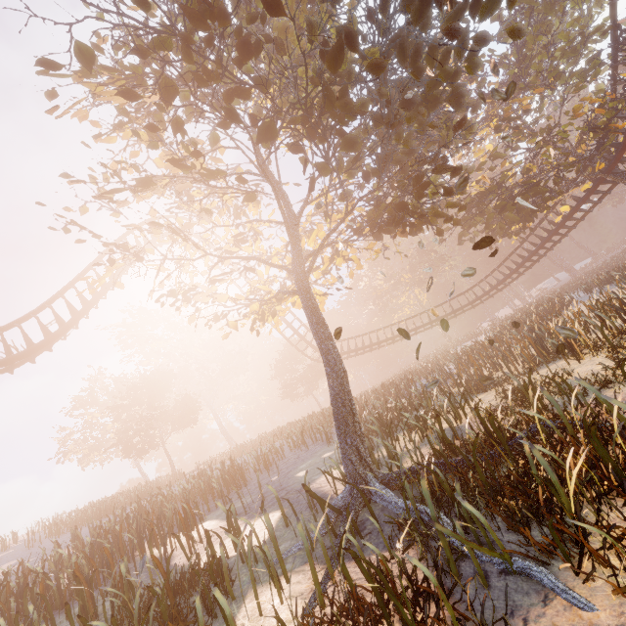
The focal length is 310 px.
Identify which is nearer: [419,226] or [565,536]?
[565,536]

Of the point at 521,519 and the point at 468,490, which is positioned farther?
the point at 468,490

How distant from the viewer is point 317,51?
1057 cm

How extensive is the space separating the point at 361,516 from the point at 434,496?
166cm

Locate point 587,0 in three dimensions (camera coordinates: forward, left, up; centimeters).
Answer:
(1800, -1578, 1797)

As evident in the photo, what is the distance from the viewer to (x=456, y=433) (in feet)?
25.3

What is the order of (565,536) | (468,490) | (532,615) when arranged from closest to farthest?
(532,615), (565,536), (468,490)

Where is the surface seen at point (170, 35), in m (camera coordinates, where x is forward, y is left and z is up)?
(5.19, 2.36, 4.60)

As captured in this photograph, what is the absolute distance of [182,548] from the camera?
6578 mm

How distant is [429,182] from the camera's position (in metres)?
8.43

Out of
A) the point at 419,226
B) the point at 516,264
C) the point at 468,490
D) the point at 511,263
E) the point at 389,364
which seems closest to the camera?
the point at 468,490

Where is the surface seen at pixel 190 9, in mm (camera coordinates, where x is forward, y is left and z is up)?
(4871, 1910, 4726)

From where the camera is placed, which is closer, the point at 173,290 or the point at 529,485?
the point at 529,485

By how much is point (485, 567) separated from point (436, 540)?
922 mm

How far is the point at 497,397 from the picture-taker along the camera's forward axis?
10.2m

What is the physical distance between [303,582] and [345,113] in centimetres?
762

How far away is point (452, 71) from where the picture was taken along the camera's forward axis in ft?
20.1

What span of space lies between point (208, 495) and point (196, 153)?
1374cm

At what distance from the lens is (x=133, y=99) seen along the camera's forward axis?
218 inches

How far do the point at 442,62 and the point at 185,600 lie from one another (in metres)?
11.0

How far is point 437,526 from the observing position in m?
3.37

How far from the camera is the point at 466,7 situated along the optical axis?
5406 millimetres

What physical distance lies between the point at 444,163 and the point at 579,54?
61.8ft
